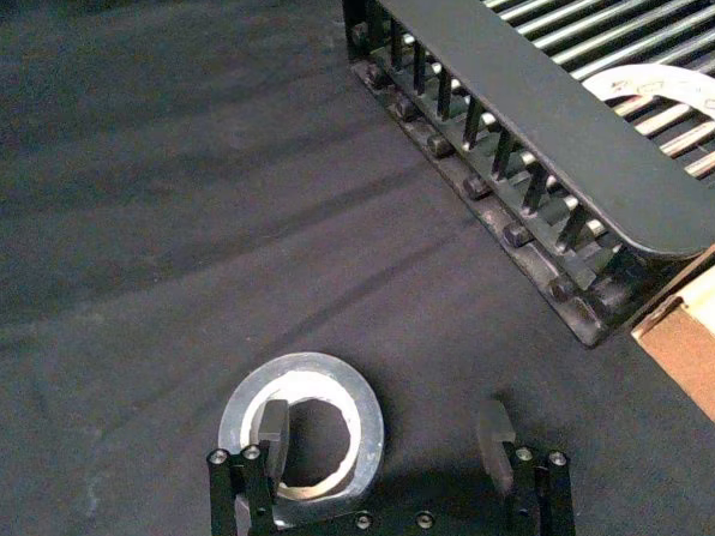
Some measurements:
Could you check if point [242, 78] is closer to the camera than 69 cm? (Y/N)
Y
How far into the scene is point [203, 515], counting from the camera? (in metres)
I'd estimate 0.177 m.
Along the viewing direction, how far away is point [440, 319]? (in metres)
Depth: 0.206 m.
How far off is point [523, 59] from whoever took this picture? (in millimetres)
I'd say 159 mm.
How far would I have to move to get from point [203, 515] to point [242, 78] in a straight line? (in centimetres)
I get 24.5 cm.
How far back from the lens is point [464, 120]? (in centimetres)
Somewhere near 23.7 cm.
